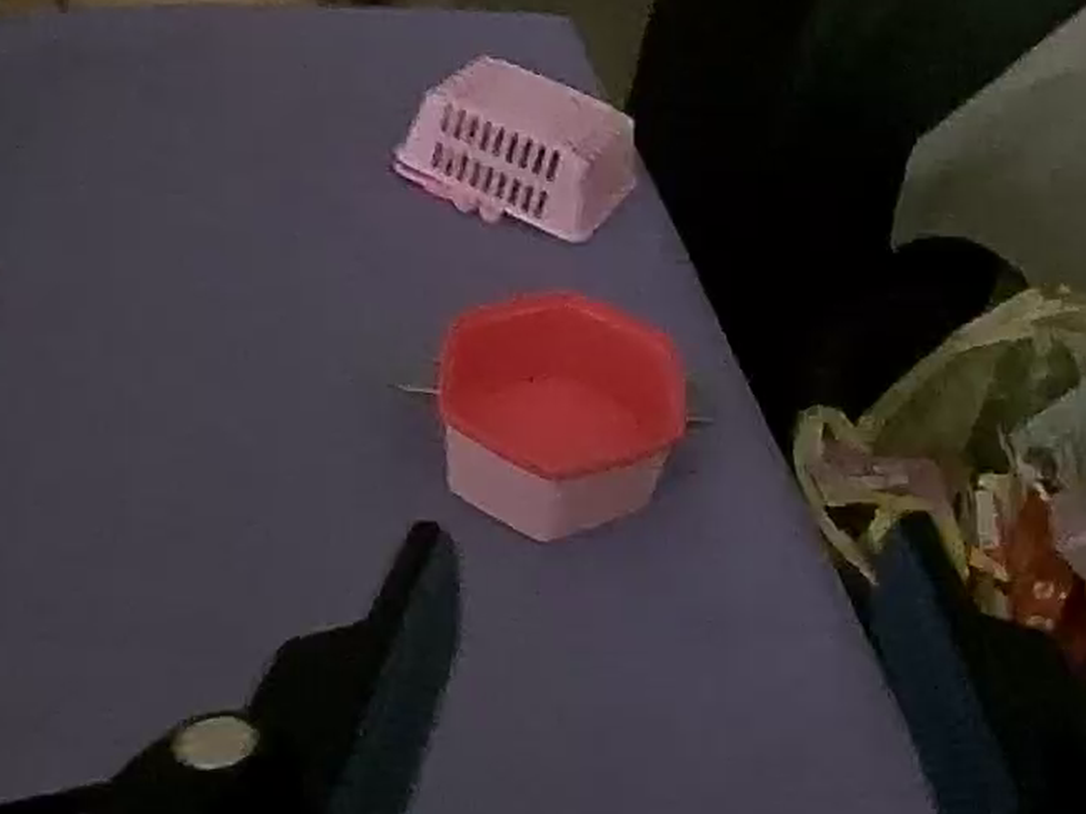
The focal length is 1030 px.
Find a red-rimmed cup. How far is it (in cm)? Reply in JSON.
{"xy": [562, 413], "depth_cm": 27.1}
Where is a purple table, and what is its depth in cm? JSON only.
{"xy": [7, 571], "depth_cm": 21.5}
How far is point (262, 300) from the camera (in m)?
0.315
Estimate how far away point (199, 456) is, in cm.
26.0
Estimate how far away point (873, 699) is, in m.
0.243
